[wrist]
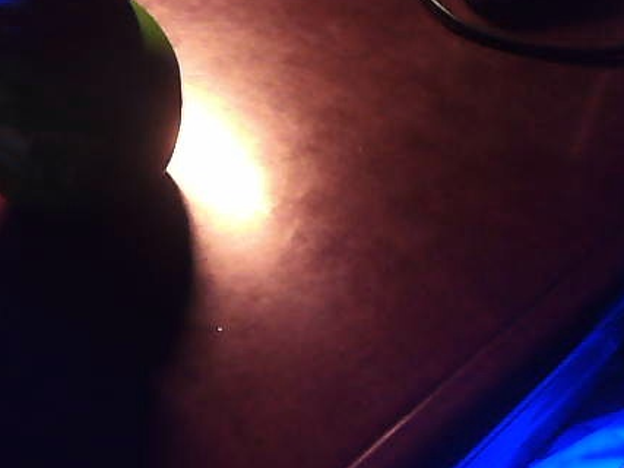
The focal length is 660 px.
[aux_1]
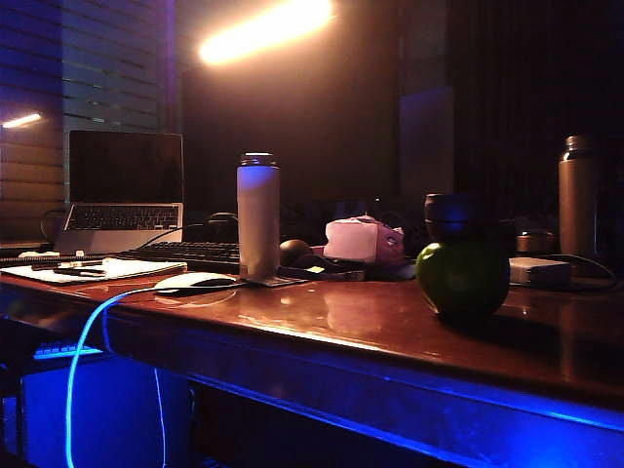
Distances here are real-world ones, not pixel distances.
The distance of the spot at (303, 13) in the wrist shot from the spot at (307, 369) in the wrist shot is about 220 millimeters.
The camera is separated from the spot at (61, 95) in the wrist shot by 194 millimeters.
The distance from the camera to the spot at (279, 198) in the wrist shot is 254 millimeters.
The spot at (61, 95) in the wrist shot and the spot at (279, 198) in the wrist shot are 91 millimeters apart.
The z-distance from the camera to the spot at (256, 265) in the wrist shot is 230 millimeters.
